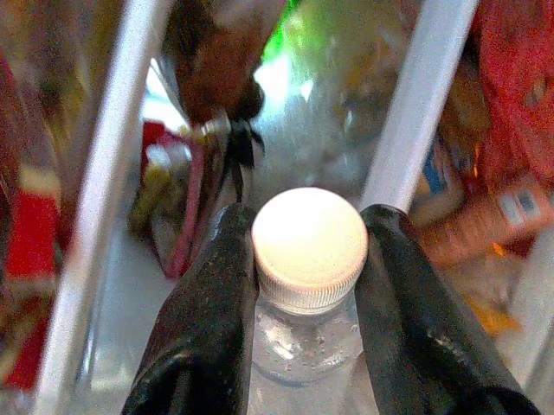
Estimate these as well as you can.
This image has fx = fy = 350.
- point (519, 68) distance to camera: 29.7 cm
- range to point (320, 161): 41.6 cm
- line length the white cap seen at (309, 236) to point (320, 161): 34.0 cm
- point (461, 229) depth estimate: 35.4 cm
